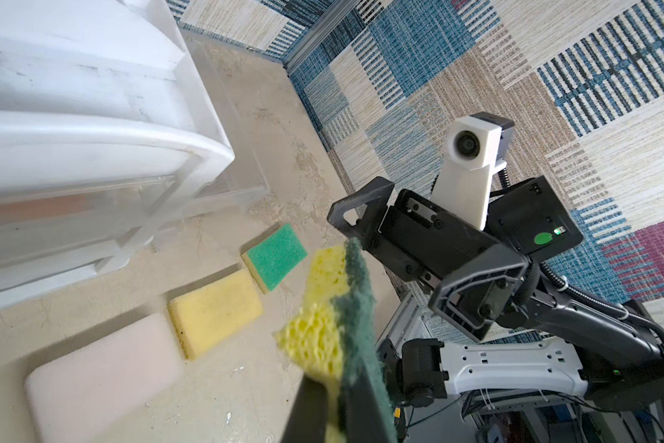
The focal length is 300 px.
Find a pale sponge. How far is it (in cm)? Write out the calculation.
Location: (92, 385)
Edges: (86, 346), (120, 418)
Apparent size = sqrt((120 - 86)^2 + (418 - 346)^2) = 80 px
Real size: about 7.1 cm
Distance = focal length * real size / apparent size = 300 * 7.1 / 80 = 26.6 cm
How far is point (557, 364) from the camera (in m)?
0.431
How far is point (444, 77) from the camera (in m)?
0.732
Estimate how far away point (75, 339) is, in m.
0.297
